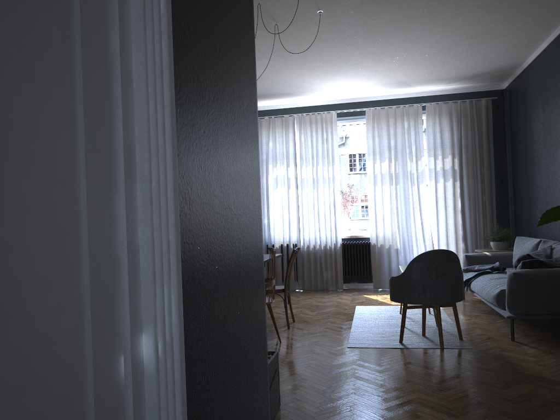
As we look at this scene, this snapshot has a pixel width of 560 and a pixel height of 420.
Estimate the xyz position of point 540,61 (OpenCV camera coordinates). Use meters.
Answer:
(3.06, -1.83, 5.69)

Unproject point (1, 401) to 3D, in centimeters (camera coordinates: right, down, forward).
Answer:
(-40, 27, 70)

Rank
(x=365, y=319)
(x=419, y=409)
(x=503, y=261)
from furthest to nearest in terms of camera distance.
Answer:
(x=503, y=261), (x=365, y=319), (x=419, y=409)

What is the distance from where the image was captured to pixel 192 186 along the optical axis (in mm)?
1397

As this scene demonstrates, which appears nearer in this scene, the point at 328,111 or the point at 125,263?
the point at 125,263

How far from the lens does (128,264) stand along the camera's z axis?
1027 mm

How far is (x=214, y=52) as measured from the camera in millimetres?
1655

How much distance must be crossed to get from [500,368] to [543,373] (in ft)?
0.87

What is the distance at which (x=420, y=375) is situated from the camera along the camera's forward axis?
3287 mm

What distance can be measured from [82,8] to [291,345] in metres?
3.69

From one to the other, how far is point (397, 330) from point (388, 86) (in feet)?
12.7

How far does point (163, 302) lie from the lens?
42.8 inches

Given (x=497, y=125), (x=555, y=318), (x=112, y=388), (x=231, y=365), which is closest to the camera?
(x=112, y=388)

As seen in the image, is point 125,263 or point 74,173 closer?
point 74,173

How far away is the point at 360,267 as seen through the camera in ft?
25.0

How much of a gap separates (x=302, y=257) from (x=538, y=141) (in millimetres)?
3646

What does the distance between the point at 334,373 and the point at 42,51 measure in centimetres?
305

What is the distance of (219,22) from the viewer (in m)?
1.72

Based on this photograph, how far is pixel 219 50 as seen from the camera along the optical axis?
1.70m

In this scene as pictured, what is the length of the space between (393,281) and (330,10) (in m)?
2.51

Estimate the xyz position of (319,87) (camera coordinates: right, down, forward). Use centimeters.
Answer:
(57, -187, 697)

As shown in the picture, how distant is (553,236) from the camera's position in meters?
5.51

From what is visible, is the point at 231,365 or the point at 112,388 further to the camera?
the point at 231,365
